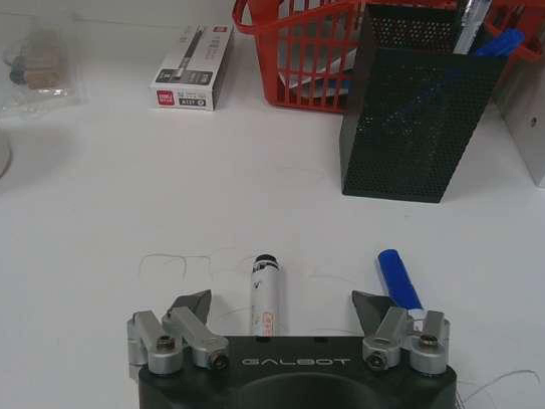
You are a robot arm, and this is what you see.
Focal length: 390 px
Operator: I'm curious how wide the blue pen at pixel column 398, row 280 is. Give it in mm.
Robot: 15 millimetres
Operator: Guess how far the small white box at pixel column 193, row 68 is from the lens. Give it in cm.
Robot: 37.4 centimetres
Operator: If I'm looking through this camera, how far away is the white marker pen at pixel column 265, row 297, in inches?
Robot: 8.4 inches
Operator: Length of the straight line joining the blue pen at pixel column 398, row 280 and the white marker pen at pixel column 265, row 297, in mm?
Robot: 77 millimetres
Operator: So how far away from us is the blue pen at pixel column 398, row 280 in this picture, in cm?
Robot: 22.3 centimetres
